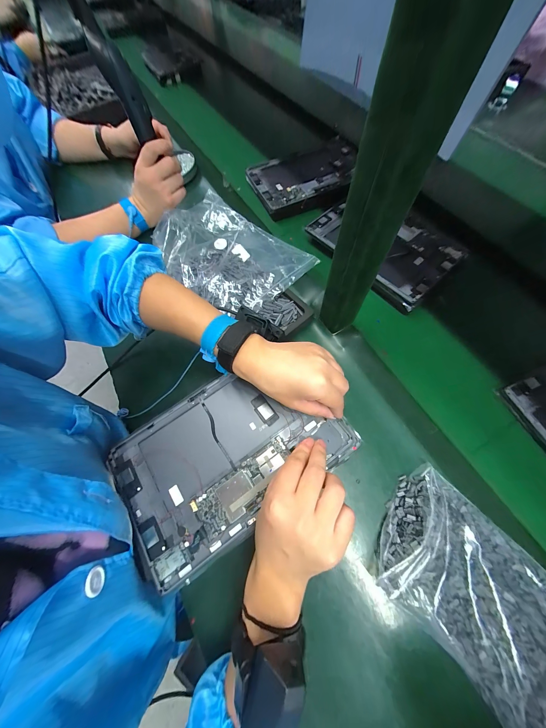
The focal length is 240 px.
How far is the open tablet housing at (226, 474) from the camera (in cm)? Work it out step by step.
Opposite edges: (141, 574), (343, 419)
Actual size ≈ 30.4 cm
Size in the image = √((343 - 141)² + (574 - 419)²) = 255 px
Distance from the camera = focal length × actual size / size in the image = 240 × 30.4 / 255 = 28.6 cm
